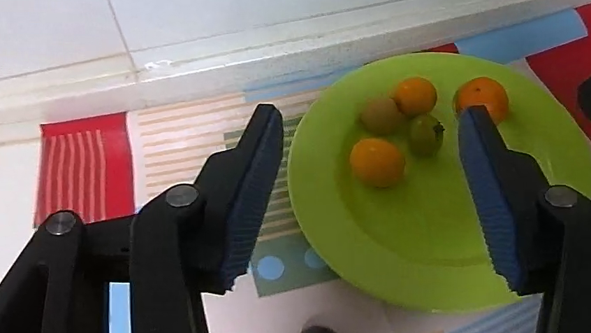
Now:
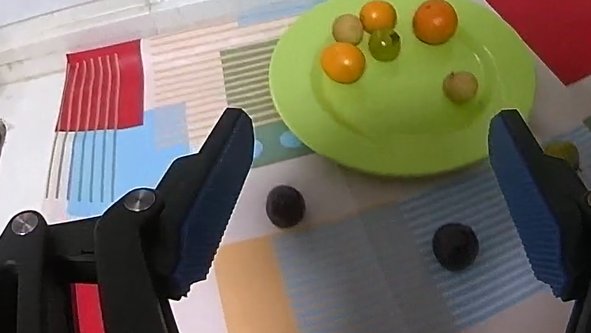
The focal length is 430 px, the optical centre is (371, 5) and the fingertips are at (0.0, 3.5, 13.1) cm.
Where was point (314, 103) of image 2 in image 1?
[343, 212]
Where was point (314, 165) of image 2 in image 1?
[349, 296]
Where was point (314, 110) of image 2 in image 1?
[343, 220]
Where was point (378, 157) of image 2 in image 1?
[422, 285]
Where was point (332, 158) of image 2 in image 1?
[369, 292]
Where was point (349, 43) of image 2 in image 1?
[383, 133]
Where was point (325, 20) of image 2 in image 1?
[353, 100]
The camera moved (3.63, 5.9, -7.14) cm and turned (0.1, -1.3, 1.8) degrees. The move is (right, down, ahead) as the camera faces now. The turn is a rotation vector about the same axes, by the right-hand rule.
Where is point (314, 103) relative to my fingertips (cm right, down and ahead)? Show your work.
Same point in image 1: (343, 212)
Lens distortion: too large to triangulate
Estimated depth ≈ 31.9 cm
Right of the camera ≈ -4.3 cm
Down from the camera ≈ 7.5 cm
From the fingertips = (right, down, depth) − fingertips = (-4.3, 7.5, 31.9) − (0.0, 3.5, 13.1) = (-4.3, 4.0, 18.8) cm
Between the fingers? no
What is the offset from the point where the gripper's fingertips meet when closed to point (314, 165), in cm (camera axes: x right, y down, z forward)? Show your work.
Same point in image 1: (349, 296)
Lens distortion: too large to triangulate
Estimated depth ≈ 28.8 cm
Right of the camera ≈ -4.0 cm
Down from the camera ≈ 11.3 cm
From the fingertips = (right, down, depth) − fingertips = (-4.0, 11.3, 28.8) − (0.0, 3.5, 13.1) = (-4.0, 7.8, 15.7) cm
Between the fingers? no
